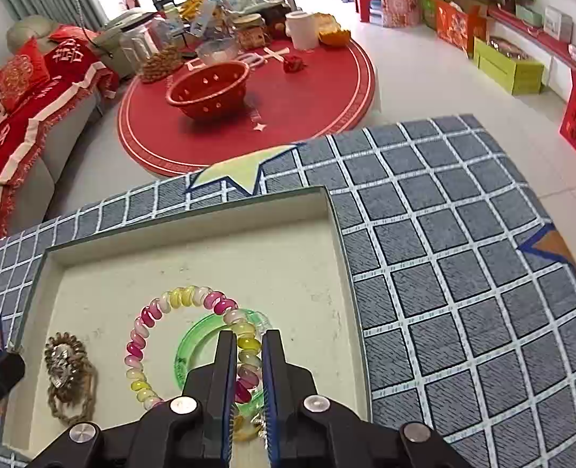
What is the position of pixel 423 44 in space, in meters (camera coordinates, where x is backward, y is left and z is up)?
(-1.700, -0.889, 1.199)

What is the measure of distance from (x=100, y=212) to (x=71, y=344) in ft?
0.597

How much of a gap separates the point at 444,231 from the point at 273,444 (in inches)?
9.15

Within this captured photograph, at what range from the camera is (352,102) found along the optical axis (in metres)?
0.590

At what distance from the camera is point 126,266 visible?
282 millimetres

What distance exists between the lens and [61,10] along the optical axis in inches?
77.33

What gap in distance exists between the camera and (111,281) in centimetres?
27.5

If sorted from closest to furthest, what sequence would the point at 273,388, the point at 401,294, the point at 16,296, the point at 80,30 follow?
1. the point at 273,388
2. the point at 401,294
3. the point at 16,296
4. the point at 80,30

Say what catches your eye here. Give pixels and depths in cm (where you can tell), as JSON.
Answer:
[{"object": "green bangle", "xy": [196, 338]}, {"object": "tray", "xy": [191, 220], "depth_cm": 26.7}]

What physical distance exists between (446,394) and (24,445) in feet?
1.132

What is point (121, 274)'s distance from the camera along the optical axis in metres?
0.277

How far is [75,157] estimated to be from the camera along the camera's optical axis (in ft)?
5.327

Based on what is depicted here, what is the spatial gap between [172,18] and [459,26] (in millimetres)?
1588

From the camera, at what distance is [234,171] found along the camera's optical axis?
33.9cm

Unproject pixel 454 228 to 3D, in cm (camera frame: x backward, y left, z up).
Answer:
(-24.8, -13.9, 0.7)

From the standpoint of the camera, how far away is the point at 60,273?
0.958ft

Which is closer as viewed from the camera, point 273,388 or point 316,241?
point 273,388

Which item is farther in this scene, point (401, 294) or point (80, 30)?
point (80, 30)
